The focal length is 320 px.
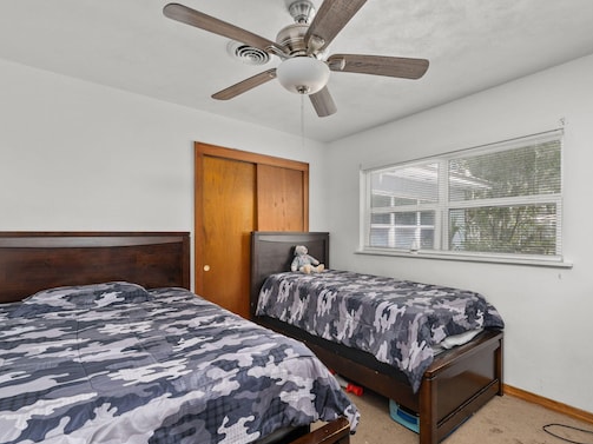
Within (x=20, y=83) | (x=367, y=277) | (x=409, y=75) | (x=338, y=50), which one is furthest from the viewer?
(x=367, y=277)

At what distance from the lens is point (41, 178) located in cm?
251

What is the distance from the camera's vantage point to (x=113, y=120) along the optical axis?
279 centimetres

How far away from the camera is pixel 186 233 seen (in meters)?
3.08

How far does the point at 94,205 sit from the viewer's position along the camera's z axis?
2689 mm

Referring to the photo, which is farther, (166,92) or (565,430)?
(166,92)

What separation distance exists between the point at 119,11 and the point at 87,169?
1.30 metres

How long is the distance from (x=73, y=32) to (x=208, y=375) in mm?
2180

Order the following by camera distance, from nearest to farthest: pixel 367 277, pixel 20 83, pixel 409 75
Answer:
pixel 409 75
pixel 20 83
pixel 367 277

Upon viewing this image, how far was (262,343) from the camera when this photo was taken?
1.35 m

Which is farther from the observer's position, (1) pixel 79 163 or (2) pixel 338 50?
(1) pixel 79 163

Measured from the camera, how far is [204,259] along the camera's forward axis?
322 centimetres

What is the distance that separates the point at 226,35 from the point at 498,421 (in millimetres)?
2798

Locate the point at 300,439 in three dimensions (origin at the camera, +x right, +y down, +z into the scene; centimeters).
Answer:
(2, 85, 121)

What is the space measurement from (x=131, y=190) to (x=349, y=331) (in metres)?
2.18

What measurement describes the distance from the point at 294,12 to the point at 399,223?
2312 mm

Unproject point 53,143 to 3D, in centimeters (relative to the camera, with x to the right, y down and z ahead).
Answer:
(-181, -59, 255)

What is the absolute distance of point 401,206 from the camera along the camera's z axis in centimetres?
336

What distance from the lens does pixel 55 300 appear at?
7.05 feet

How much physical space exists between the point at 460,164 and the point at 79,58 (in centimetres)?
310

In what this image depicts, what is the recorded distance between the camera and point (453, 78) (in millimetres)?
2407

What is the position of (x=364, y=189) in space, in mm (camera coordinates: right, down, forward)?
(830, -387, 3749)

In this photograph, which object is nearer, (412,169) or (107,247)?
(107,247)
